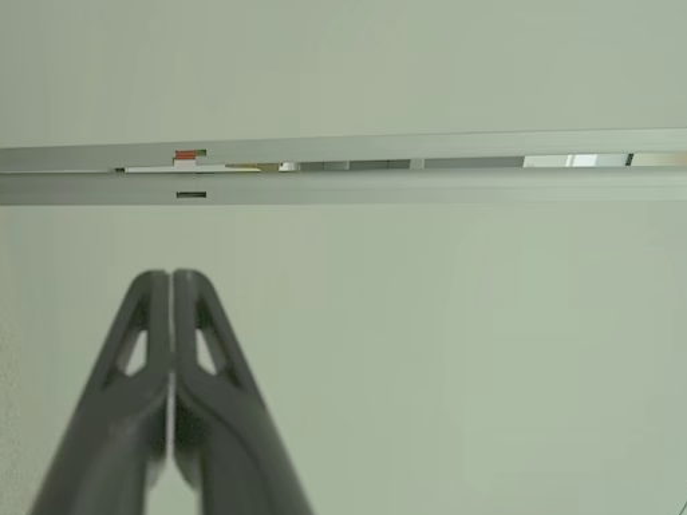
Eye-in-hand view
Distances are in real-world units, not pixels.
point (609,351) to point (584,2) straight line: 47 centimeters
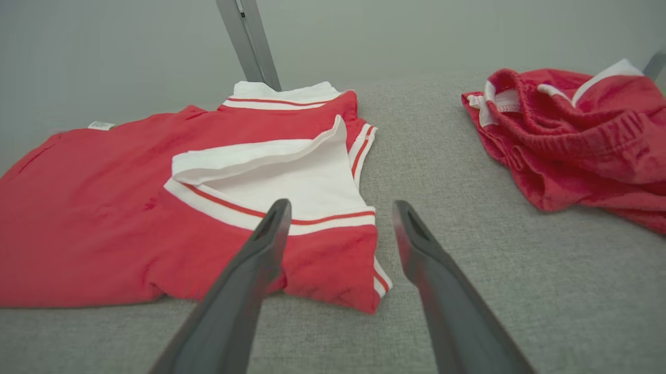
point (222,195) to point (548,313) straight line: 21 centimeters
